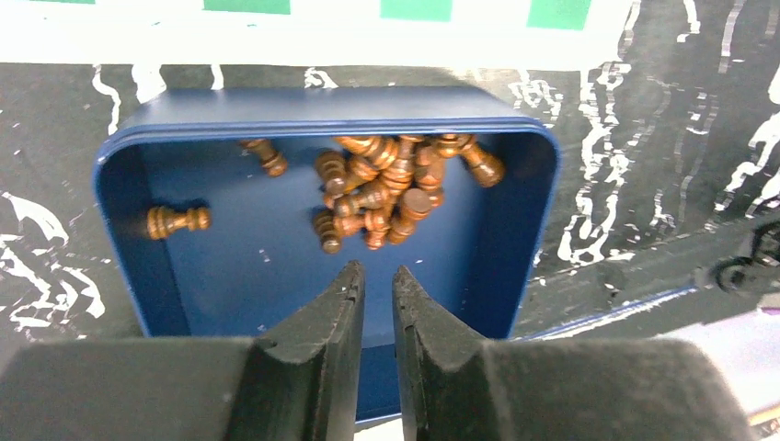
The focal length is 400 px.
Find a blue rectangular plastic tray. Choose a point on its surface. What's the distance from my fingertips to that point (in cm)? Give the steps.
Where the fingertips would meet: at (376, 271), depth: about 14.9 cm
Blue rectangular plastic tray: at (220, 279), depth: about 23.0 cm
Ahead = object depth - fingertip depth = 23.0 - 14.9 = 8.1 cm
Right of the fingertips: about -9.2 cm
Down from the fingertips: about 1.4 cm
Straight-line distance = sqrt(ahead^2 + right^2 + down^2) = sqrt(8.1^2 + (-9.2)^2 + 1.4^2) = 12.3 cm
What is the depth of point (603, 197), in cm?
27.1
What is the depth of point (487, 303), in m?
0.253
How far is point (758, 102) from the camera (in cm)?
25.9
